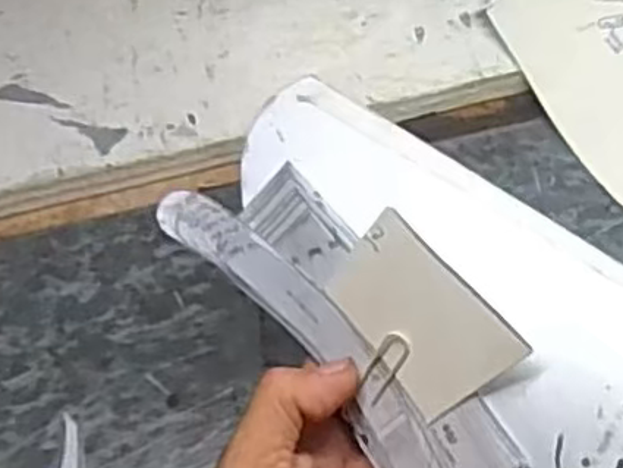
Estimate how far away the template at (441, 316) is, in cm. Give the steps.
Edges: (342, 258), (477, 394)
Real size ≈ 6.7 cm
Apparent size = √((477 - 342)² + (394 - 258)²) = 192 px
Focal length ≈ 910 px
Distance from the camera = focal length · real size / apparent size = 910 · 6.7 / 192 = 31.8 cm
